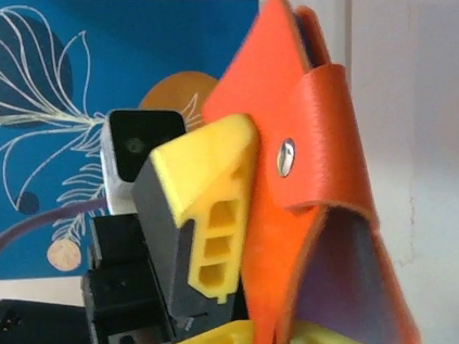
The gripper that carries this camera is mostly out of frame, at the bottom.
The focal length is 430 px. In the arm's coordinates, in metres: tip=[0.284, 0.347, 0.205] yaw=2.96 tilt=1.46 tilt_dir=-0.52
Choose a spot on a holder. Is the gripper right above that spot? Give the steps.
Holder: pixel (321, 167)
Going straight down, the gripper lands: right of the picture
Error right in the picture ≈ -0.001 m
Error up in the picture ≈ 0.038 m
Picture right, in the arm's axes = (cos(yaw), sin(yaw)) = (cos(2.96), sin(2.96)) = (-0.984, 0.181)
Picture up, in the arm's axes = (-sin(yaw), cos(yaw)) = (-0.181, -0.984)
Move = error right * picture right + error up * picture up = -0.001 * (-0.984, 0.181) + 0.038 * (-0.181, -0.984) = (-0.006, -0.038) m
Target = tip + move = (0.284, 0.347) + (-0.006, -0.038) = (0.278, 0.309) m
Length of the move = sqrt((-0.006)^2 + (-0.038)^2) = 0.038 m
Lined up (within 0.02 m)? 0.038 >= 0.02, so no
